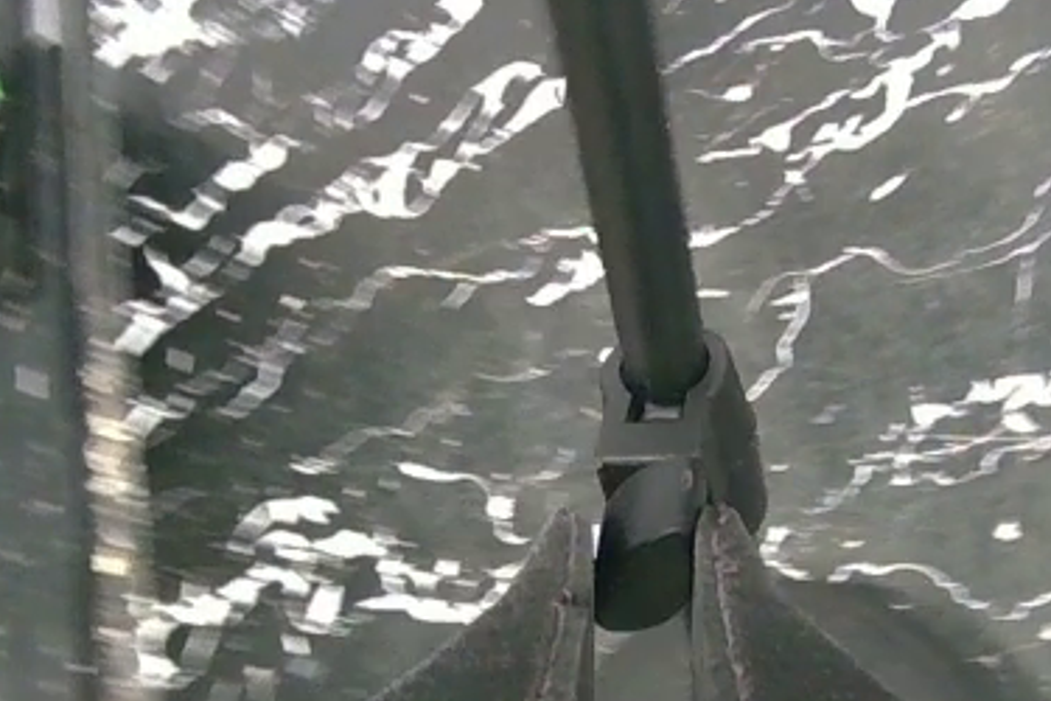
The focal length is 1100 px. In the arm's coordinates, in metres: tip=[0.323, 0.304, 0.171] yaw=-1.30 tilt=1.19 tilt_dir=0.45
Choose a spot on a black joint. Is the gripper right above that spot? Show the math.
Black joint: at (674, 447)
Going straight down, the gripper lands at: (895, 623)
Gap right in the picture ~ 0.009 m (measured in the arm's xy plane; from this camera angle, the point appears left of the landing spot)
Gap up in the picture ~ 0.009 m
Picture right, in the arm's axes = (cos(yaw), sin(yaw)) = (cos(-1.30), sin(-1.30)) = (0.267, -0.964)
Picture up, in the arm's axes = (-sin(yaw), cos(yaw)) = (0.964, 0.267)
Move = gap right * picture right + gap up * picture up = 0.009 * (0.267, -0.964) + 0.009 * (0.964, 0.267) = (0.011, -0.006) m
Goal = tip + move = (0.323, 0.304) + (0.011, -0.006) = (0.334, 0.298) m
Distance to move = sqrt(0.011**2 + (-0.006)**2) = 0.013 m
Lined up (within 0.02 m)? 0.013 < 0.02, so yes
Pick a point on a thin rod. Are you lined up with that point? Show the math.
Thin rod: at (606, 43)
Going straight down, the gripper lands at: (895, 623)
Gap right in the picture ~ 0.017 m (measured in the arm's xy plane; from this camera angle, the point appears left of the landing spot)
Gap up in the picture ~ 0.043 m
Picture right, in the arm's axes = (cos(yaw), sin(yaw)) = (cos(-1.30), sin(-1.30)) = (0.267, -0.964)
Picture up, in the arm's axes = (-sin(yaw), cos(yaw)) = (0.964, 0.267)
Move = gap right * picture right + gap up * picture up = 0.017 * (0.267, -0.964) + 0.043 * (0.964, 0.267) = (0.046, -0.005) m
Goal = tip + move = (0.323, 0.304) + (0.046, -0.005) = (0.369, 0.299) m
Distance to move = sqrt(0.046**2 + (-0.005)**2) = 0.046 m
Lined up (within 0.02 m)? 0.046 >= 0.02, so no
